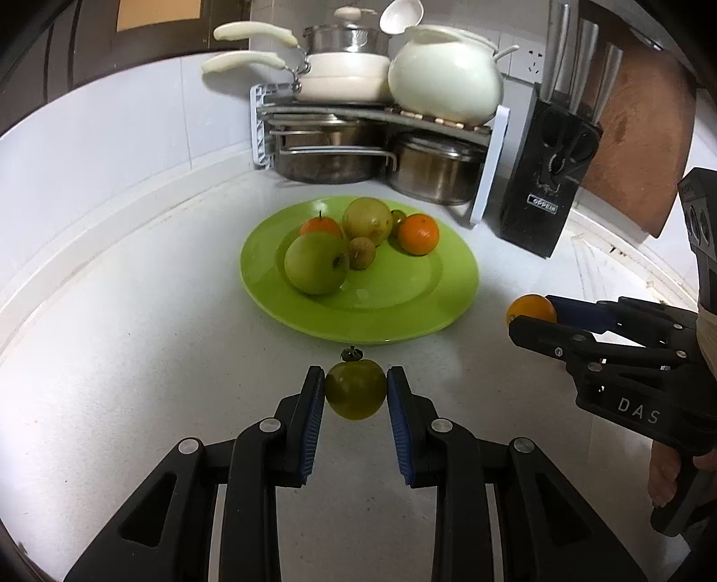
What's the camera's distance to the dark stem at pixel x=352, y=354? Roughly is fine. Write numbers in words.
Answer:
Twelve centimetres.
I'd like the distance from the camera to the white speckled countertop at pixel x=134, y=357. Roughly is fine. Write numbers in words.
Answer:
Seventeen centimetres.
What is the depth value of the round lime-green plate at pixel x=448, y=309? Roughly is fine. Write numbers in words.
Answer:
Twenty centimetres.
